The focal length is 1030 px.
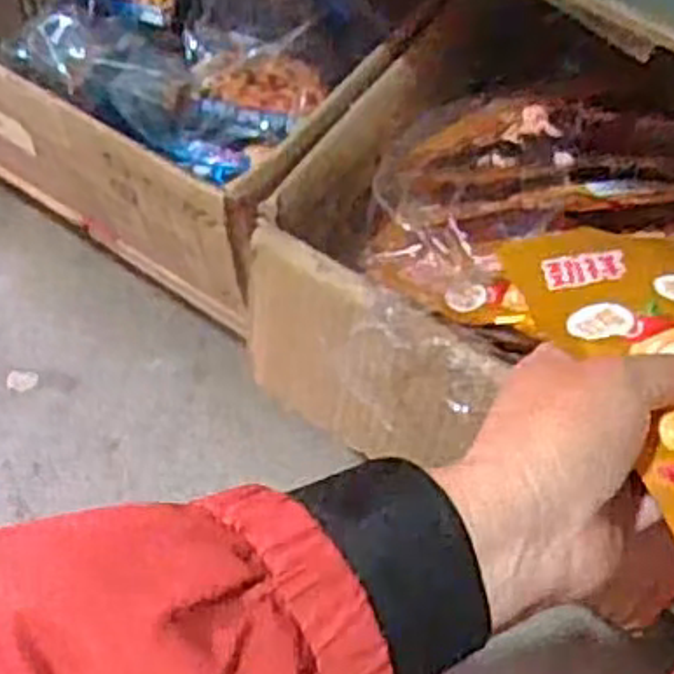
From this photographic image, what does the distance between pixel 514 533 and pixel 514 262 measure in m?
0.156

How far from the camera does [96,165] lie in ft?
1.934

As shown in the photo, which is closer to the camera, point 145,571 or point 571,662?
point 145,571

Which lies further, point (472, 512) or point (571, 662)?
point (571, 662)

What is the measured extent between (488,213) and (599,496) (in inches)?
10.48

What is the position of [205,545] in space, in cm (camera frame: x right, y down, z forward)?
(-3.3, 5.3, 25.4)

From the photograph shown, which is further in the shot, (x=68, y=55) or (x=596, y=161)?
(x=68, y=55)

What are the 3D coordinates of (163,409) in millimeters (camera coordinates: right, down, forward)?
(-141, 60, 829)

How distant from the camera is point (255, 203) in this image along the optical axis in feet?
1.777

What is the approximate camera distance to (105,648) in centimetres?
23.1

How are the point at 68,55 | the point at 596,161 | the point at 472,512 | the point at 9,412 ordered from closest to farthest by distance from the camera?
the point at 472,512 → the point at 596,161 → the point at 68,55 → the point at 9,412

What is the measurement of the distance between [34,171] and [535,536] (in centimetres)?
47.5

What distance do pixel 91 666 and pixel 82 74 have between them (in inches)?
20.72

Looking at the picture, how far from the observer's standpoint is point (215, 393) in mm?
831

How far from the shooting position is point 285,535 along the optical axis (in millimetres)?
268

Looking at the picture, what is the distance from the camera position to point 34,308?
86.9 centimetres

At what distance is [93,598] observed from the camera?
23.5cm

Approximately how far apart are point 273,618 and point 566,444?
0.322 feet

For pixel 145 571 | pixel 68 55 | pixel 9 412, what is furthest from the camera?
pixel 9 412

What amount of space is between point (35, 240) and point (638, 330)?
0.634 m

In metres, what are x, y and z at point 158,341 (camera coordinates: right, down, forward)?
(-0.148, 0.005, 0.851)

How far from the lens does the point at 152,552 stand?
245 mm

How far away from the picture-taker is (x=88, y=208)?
0.646 metres
